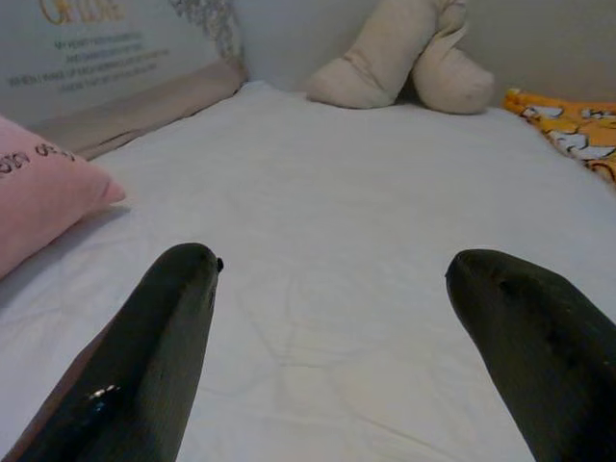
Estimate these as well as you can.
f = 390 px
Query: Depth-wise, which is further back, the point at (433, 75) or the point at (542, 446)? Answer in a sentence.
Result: Measured from the camera, the farther of the point at (433, 75) and the point at (542, 446) is the point at (433, 75).
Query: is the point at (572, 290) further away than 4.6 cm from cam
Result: yes
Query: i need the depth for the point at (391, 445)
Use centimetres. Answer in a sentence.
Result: From where the picture was taken, the point at (391, 445) is about 25.1 cm away.
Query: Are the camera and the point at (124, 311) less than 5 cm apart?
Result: no
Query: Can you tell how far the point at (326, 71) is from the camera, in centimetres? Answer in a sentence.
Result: The camera sees the point at (326, 71) at a depth of 104.6 cm.
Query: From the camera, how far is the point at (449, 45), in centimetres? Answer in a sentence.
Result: The distance between the lens and the point at (449, 45) is 96.7 cm.
